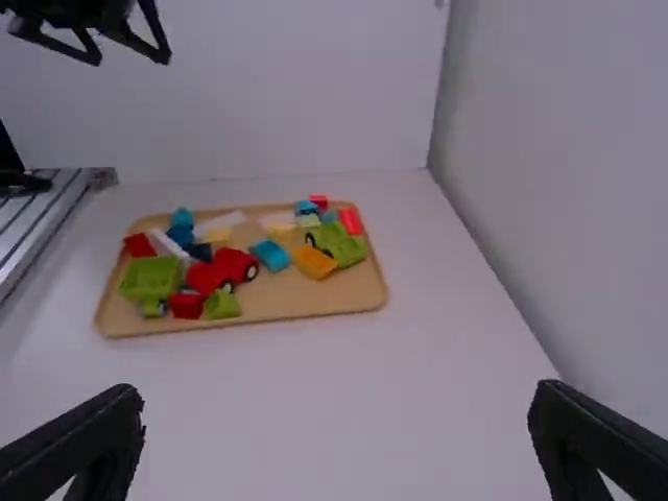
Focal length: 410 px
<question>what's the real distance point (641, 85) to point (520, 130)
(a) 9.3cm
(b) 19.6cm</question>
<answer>b</answer>
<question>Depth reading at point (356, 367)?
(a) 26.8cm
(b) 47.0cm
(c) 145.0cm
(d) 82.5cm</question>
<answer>b</answer>
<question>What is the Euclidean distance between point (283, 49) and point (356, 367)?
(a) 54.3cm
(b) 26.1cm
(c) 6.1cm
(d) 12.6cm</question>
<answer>a</answer>
